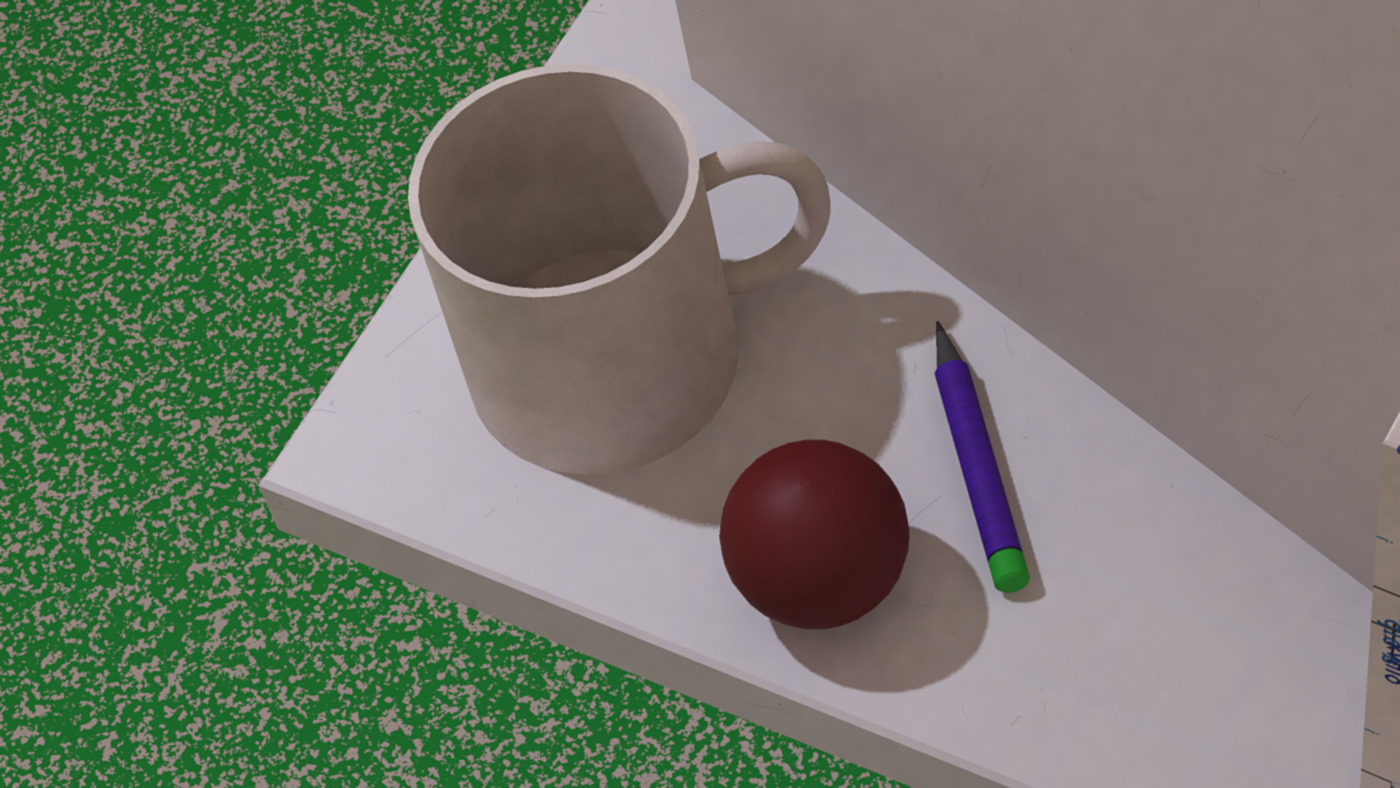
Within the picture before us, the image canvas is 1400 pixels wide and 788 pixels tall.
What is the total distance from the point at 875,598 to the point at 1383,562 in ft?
0.581

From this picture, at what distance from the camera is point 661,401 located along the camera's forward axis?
1001mm

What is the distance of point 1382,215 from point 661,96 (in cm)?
24.6

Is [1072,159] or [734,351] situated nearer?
[1072,159]

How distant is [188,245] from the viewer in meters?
1.989

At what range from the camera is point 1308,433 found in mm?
928

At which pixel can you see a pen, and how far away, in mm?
(979, 468), 992 mm

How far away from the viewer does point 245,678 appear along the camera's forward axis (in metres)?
1.811

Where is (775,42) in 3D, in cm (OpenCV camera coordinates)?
(2.4, -11.0, 103.5)

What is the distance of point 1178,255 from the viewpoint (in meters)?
0.919

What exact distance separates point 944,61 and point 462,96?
1.099 m

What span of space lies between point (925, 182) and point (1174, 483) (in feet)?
0.393

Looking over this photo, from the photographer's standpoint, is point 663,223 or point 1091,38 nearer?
point 1091,38

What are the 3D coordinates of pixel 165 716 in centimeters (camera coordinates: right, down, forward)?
(-29.1, 17.6, 180.4)

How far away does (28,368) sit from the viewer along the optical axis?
1952mm

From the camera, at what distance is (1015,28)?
2.971ft

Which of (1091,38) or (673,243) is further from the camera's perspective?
(673,243)

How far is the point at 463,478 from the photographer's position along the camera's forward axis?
102.8 centimetres
